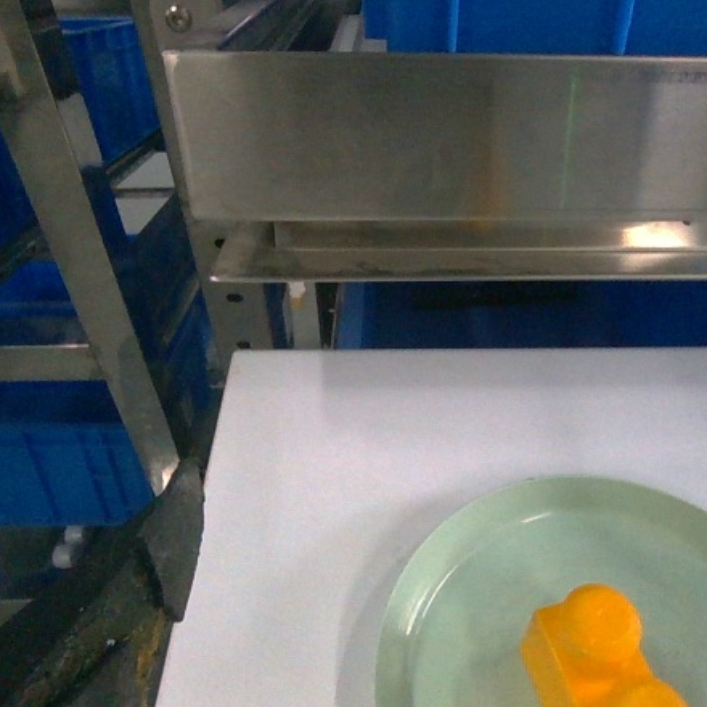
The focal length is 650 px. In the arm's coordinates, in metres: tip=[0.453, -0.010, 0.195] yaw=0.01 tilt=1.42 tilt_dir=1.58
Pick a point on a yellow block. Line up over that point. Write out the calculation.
Yellow block: at (603, 664)
Spot straight below the gripper: below the picture
Gap right in the picture ≈ 0.056 m
Gap up in the picture ≈ 0.037 m
Picture right, in the arm's axes = (cos(yaw), sin(yaw)) = (cos(0.01), sin(0.01)) = (1.000, 0.010)
Picture up, in the arm's axes = (-sin(yaw), cos(yaw)) = (-0.010, 1.000)
Move = gap right * picture right + gap up * picture up = 0.056 * (1.000, 0.010) + 0.037 * (-0.010, 1.000) = (0.056, 0.038) m
Goal = tip + move = (0.453, -0.010) + (0.056, 0.038) = (0.509, 0.028) m
Distance to move = sqrt(0.056^2 + 0.038^2) = 0.068 m
Lined up before moving (within 0.02 m)? 0.068 >= 0.02, so no
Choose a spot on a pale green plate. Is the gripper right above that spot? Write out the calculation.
Pale green plate: at (487, 564)
Spot straight below the gripper: below the picture
Gap right in the picture ≈ 0.029 m
Gap up in the picture ≈ 0.103 m
Picture right, in the arm's axes = (cos(yaw), sin(yaw)) = (cos(0.01), sin(0.01)) = (1.000, 0.010)
Picture up, in the arm's axes = (-sin(yaw), cos(yaw)) = (-0.010, 1.000)
Move = gap right * picture right + gap up * picture up = 0.029 * (1.000, 0.010) + 0.103 * (-0.010, 1.000) = (0.028, 0.103) m
Goal = tip + move = (0.453, -0.010) + (0.028, 0.103) = (0.481, 0.093) m
Distance to move = sqrt(0.028^2 + 0.103^2) = 0.107 m
Lined up (within 0.02 m)? 0.107 >= 0.02, so no
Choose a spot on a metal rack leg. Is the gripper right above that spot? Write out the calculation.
Metal rack leg: at (71, 241)
Spot straight below the gripper: below the picture
Gap right in the picture ≈ -0.226 m
Gap up in the picture ≈ 0.323 m
Picture right, in the arm's axes = (cos(yaw), sin(yaw)) = (cos(0.01), sin(0.01)) = (1.000, 0.010)
Picture up, in the arm's axes = (-sin(yaw), cos(yaw)) = (-0.010, 1.000)
Move = gap right * picture right + gap up * picture up = -0.226 * (1.000, 0.010) + 0.323 * (-0.010, 1.000) = (-0.229, 0.321) m
Goal = tip + move = (0.453, -0.010) + (-0.229, 0.321) = (0.224, 0.311) m
Distance to move = sqrt((-0.229)^2 + 0.321^2) = 0.394 m
Lined up (within 0.02 m)? 0.394 >= 0.02, so no
